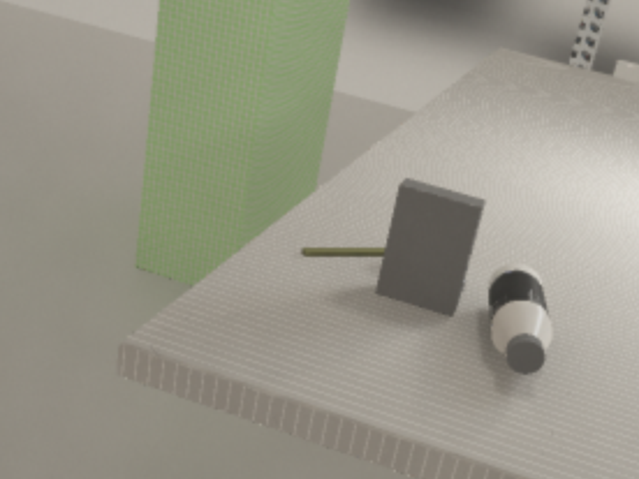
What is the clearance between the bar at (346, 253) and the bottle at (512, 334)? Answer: 11.2 cm.
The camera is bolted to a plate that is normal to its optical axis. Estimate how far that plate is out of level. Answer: 67°.
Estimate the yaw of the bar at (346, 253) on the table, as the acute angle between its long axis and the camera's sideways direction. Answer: 22°.
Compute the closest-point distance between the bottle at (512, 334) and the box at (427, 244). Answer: 2.4 cm.
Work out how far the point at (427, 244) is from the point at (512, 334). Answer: 11.8 cm.
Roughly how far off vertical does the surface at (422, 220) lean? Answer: 0°.
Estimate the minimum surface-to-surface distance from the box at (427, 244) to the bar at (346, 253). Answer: 6.0 cm.
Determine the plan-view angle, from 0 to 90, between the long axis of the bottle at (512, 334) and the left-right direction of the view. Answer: 81°.
